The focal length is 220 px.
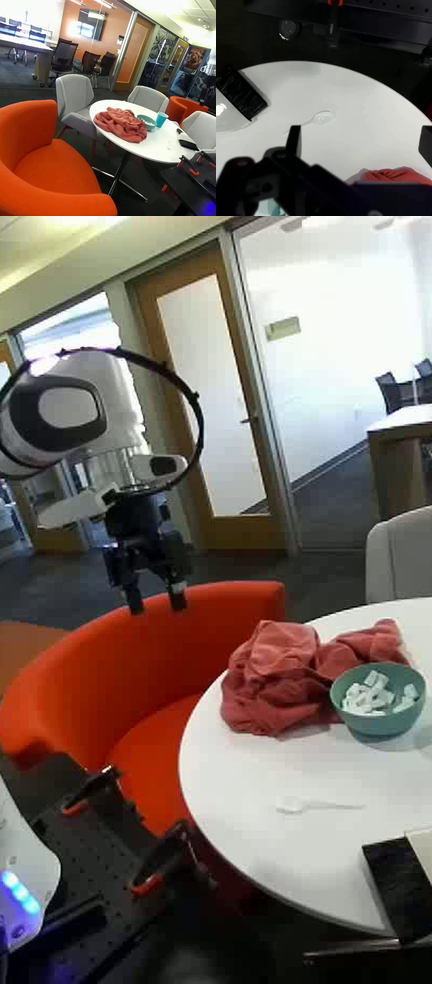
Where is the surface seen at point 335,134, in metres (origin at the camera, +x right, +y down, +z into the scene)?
(0.028, 0.068, 0.558)

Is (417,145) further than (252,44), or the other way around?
(252,44)

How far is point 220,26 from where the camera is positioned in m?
1.282

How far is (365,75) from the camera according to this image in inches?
20.85

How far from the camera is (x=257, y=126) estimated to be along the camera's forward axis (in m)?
0.571

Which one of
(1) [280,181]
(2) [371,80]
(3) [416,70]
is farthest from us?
(3) [416,70]

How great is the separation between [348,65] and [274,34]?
18.21 inches

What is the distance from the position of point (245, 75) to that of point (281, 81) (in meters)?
0.094

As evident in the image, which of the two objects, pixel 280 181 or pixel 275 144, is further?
pixel 275 144

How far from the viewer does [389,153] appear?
1.817ft

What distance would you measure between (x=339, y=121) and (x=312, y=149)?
103mm

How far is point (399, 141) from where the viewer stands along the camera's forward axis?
0.546m

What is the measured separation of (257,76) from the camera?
55.0 centimetres

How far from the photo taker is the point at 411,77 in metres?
1.259

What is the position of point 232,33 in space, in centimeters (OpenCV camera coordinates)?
(-53.7, -43.9, 128.4)

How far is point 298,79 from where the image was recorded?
54.2 centimetres

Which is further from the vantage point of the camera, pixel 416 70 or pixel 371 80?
pixel 416 70

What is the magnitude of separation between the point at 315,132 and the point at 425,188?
0.472 meters

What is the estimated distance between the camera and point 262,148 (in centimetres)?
58.1

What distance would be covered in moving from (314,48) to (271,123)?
806 mm

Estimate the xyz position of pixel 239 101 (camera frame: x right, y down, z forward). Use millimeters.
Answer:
(-211, -18, 543)

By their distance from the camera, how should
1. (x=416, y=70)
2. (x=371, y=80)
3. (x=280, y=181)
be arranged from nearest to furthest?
(x=280, y=181)
(x=371, y=80)
(x=416, y=70)

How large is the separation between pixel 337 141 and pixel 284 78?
208 mm
